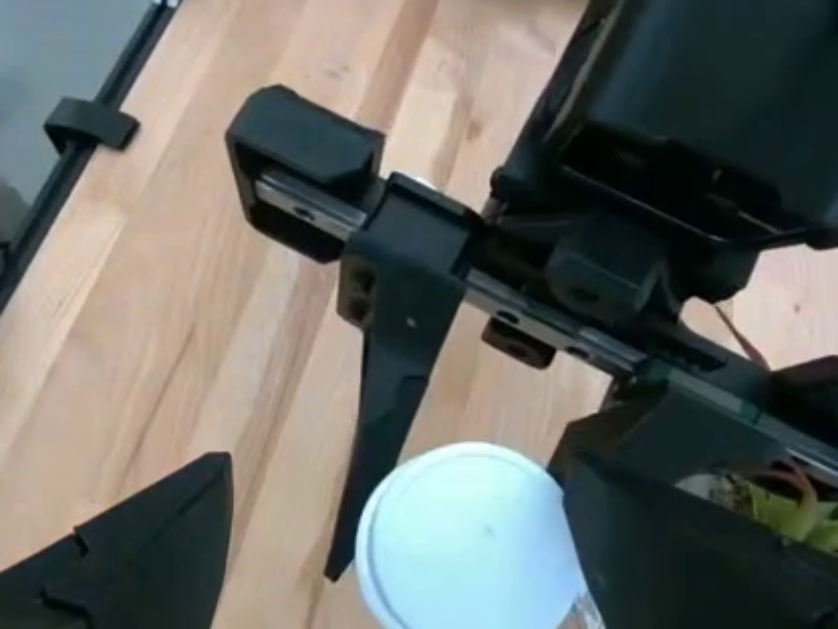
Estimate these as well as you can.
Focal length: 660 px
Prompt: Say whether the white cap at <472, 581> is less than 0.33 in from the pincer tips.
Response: no

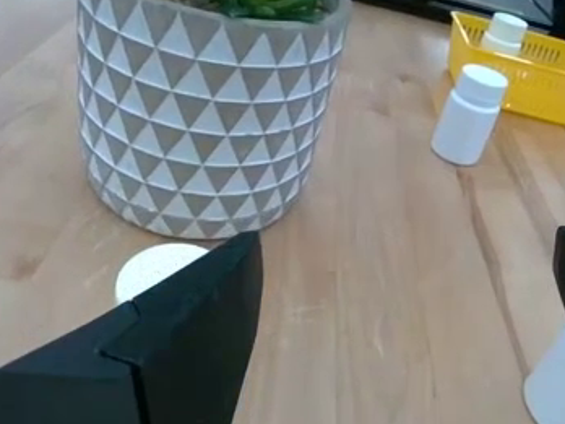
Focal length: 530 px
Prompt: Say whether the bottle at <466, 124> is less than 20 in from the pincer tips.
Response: yes

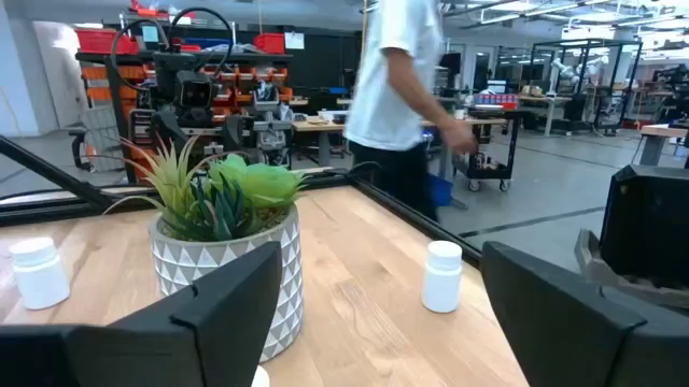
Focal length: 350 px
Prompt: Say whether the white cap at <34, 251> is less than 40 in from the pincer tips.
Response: yes

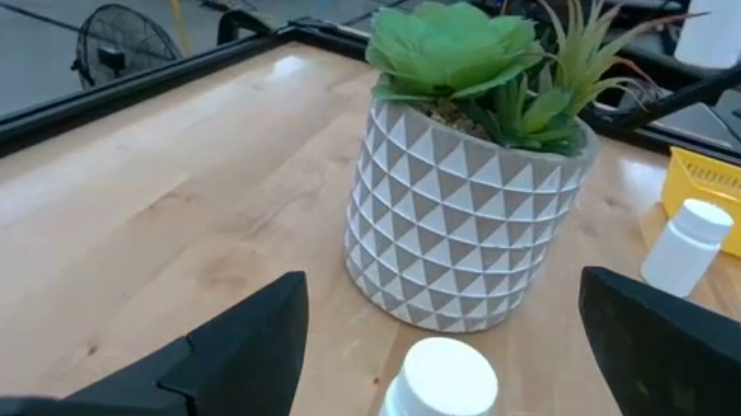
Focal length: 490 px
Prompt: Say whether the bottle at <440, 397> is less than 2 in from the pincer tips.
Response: no

